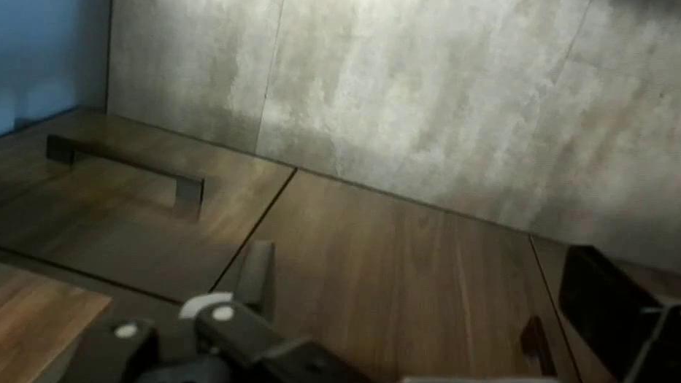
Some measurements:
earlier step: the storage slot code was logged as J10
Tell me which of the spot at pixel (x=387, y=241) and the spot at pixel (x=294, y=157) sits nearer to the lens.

the spot at pixel (x=387, y=241)

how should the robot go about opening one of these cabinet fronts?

get a firm hold on the dark handle and pull slowly and straight out so it doesn't slip or scrape the front.

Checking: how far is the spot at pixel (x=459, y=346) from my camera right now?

580 mm

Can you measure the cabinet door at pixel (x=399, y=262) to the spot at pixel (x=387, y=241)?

53 mm

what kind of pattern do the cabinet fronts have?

brown wood grain

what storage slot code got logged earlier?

J10

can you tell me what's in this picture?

it's a tilted, slightly blurry close-up of brown cabinet fronts with dark handles, a mottled grey tiled surface next to them, and black gripper parts along the bottom.

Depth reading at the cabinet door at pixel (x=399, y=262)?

709 mm

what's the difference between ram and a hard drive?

ram holds data temporarily while the computer is running, while a hard drive keeps it even when the power is off.

